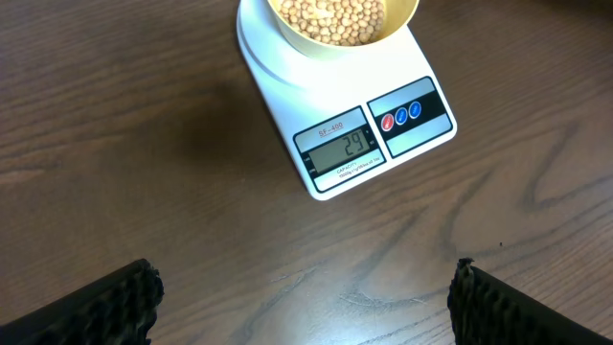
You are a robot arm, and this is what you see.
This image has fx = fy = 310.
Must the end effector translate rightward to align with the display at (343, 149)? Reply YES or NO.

YES

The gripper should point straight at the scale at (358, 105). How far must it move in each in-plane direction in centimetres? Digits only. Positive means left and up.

[-4.4, +0.4]

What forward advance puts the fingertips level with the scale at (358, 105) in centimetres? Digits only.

20.2

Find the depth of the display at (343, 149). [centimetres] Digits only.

27.1

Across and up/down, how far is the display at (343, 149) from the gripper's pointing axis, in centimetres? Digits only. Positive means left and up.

[-3.0, -2.8]

